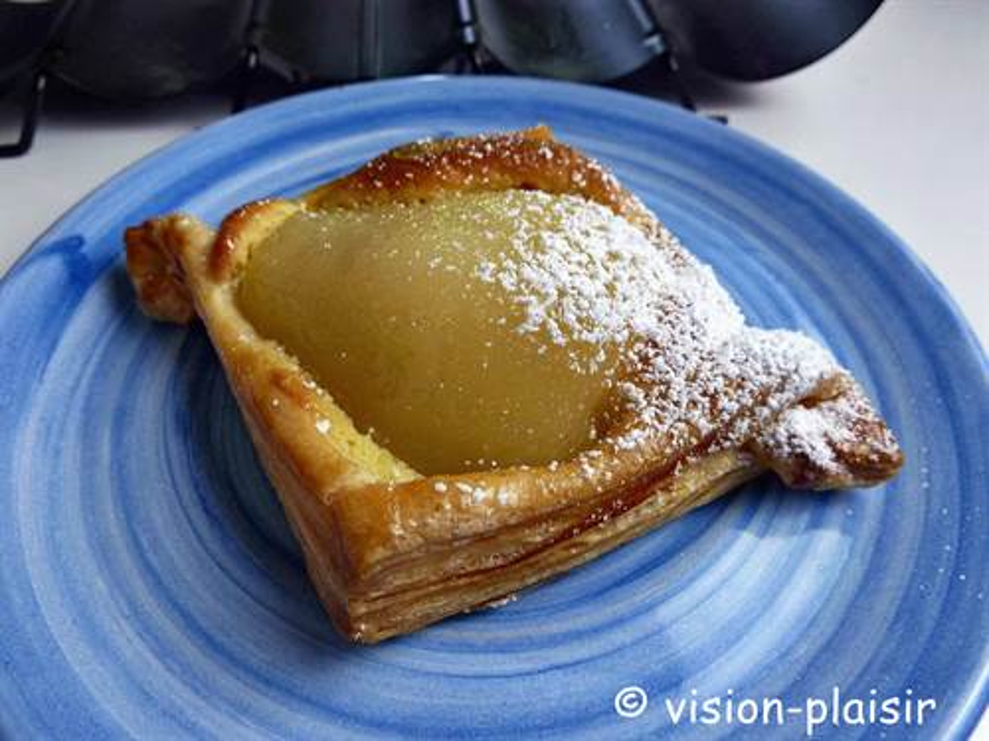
Prompt: Is the breadth of the puff pastry seen at (x=507, y=512) smaller than 1.5 inches? Answer yes or no.
Response: No.

Prompt: How much distance separates the camera from the puff pastry seen at (x=507, y=512)?
Response: Approx. 10.9 inches.

Prompt: How long is the puff pastry seen at (x=507, y=512) at its longest point?
Response: Approx. 5.5 inches.

